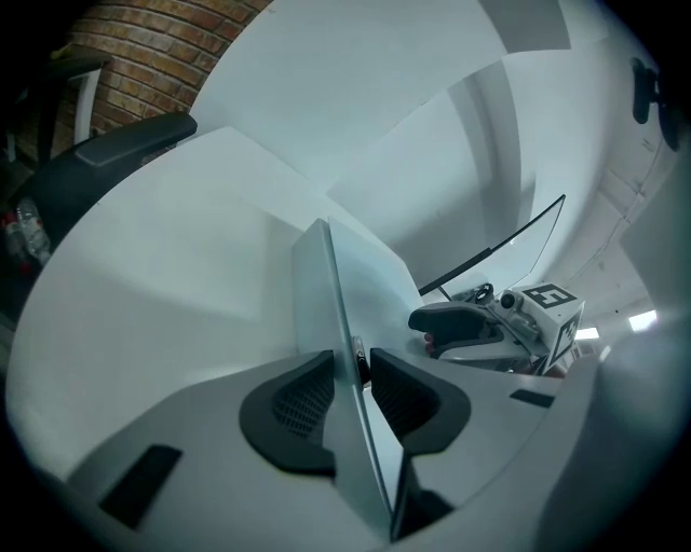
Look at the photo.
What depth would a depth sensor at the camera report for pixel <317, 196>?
37.9 cm

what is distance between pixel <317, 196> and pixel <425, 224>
70.2 cm

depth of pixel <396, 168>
58.1 cm

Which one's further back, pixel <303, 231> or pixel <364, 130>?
pixel <364, 130>

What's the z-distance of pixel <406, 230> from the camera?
86.3 cm

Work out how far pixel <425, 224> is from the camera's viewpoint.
85.3 cm

